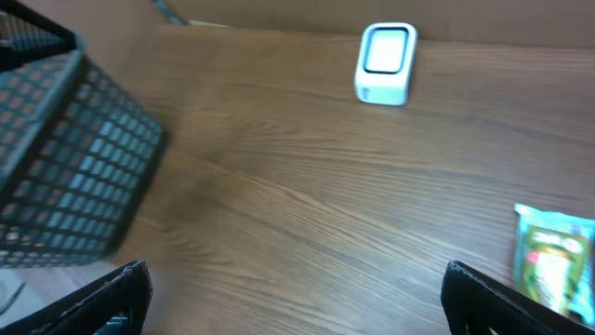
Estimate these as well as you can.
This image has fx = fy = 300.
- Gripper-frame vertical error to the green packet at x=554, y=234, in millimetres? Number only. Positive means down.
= 147
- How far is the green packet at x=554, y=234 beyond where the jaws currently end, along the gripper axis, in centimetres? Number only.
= 22
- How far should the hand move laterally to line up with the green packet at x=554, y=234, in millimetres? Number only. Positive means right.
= 304
